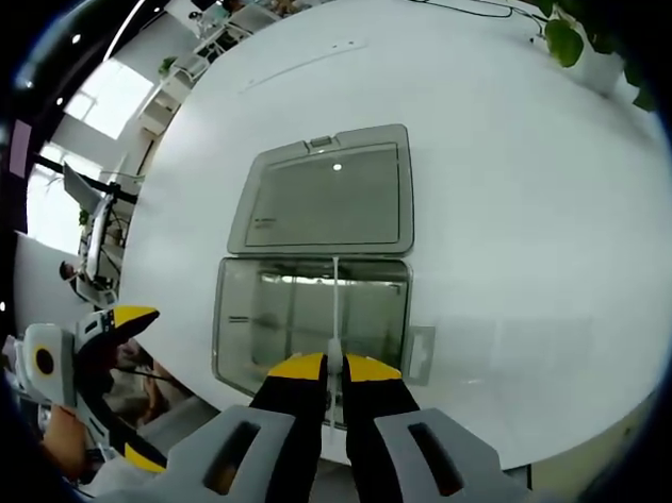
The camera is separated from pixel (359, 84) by 23.8 centimeters.
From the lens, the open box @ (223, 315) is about 18.0 centimeters away.
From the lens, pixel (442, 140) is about 18.0 centimeters away.
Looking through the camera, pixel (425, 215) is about 17.3 centimeters away.
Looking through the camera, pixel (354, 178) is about 18.0 centimeters away.
